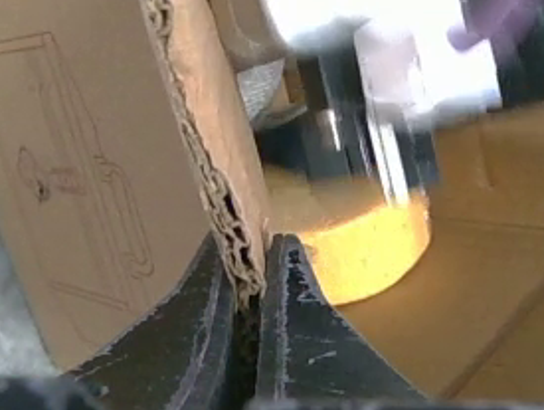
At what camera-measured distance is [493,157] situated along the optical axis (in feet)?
1.189

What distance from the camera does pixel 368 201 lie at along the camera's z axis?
1.143ft

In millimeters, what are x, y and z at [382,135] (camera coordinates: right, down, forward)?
(30, -19, 210)

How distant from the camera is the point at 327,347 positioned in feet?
0.297

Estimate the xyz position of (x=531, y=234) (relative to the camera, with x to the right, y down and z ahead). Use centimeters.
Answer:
(11.9, 1.3, 35.4)

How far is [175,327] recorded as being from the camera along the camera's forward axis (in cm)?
9.6

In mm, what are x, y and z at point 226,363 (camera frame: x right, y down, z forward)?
(-5, 18, 88)

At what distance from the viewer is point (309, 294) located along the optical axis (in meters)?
0.110

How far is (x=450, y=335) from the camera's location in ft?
1.023

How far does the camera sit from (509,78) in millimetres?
228

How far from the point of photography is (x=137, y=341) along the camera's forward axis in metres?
0.092

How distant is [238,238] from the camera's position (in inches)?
4.70
